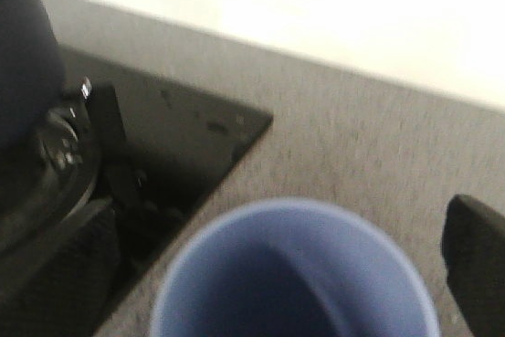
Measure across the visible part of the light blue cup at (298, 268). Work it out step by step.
Physical size ≈ 8.5 cm
Endpoints: (170, 268), (414, 268)
Size in pixels = 414 − 170 = 244 px
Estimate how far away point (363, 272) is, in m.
0.169
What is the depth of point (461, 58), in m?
0.380
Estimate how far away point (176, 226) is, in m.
0.281
